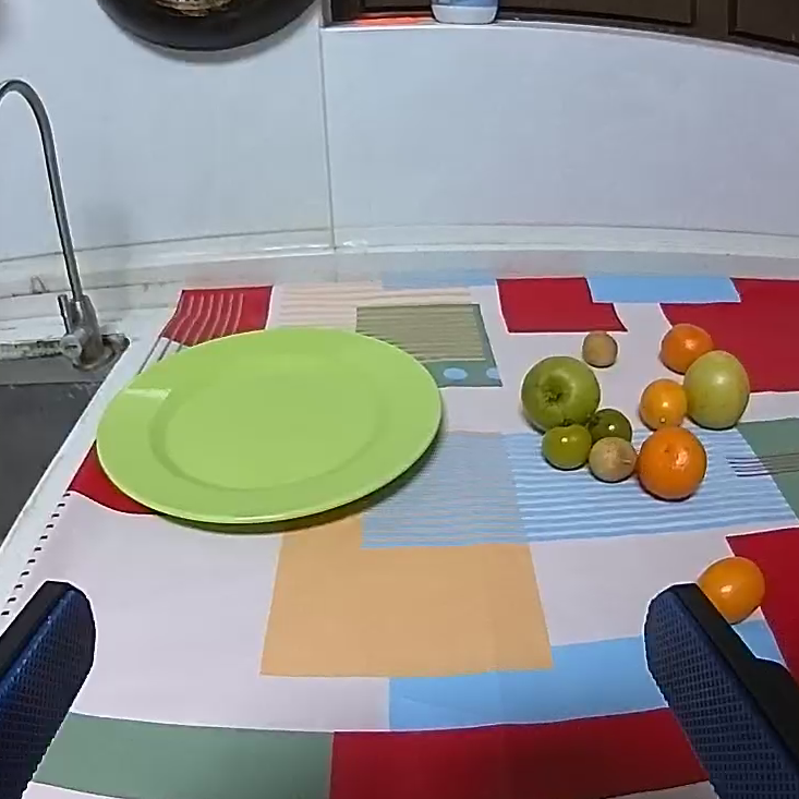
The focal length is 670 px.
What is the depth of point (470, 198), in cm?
59.6
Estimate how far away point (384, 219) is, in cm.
60.9
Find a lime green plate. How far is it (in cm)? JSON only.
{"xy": [258, 426], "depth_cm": 43.3}
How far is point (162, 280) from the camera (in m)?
0.624
